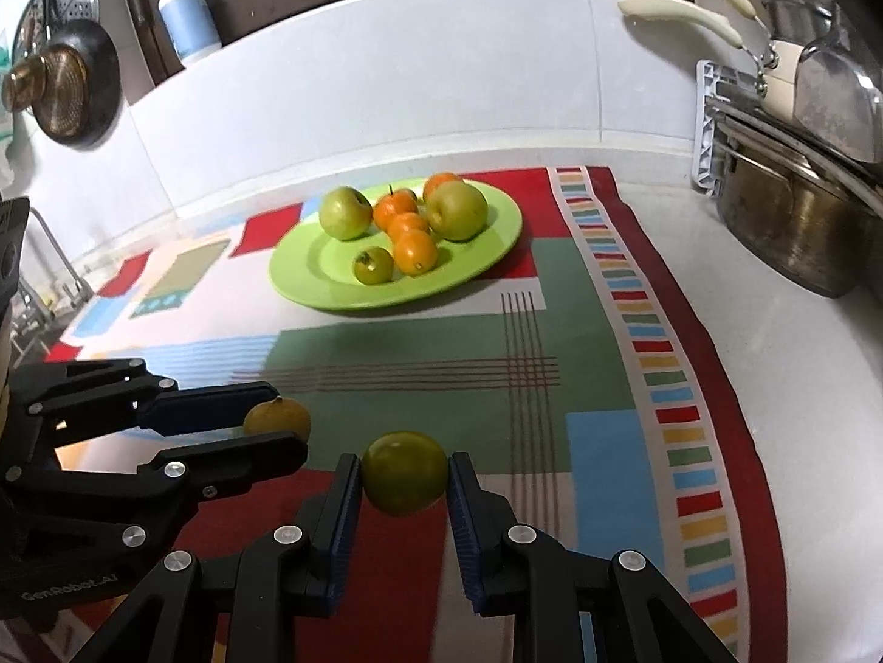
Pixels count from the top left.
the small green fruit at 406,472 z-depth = 11cm
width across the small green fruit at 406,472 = 3cm
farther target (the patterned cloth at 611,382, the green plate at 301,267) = the green plate
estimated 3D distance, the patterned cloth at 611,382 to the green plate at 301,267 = 25cm
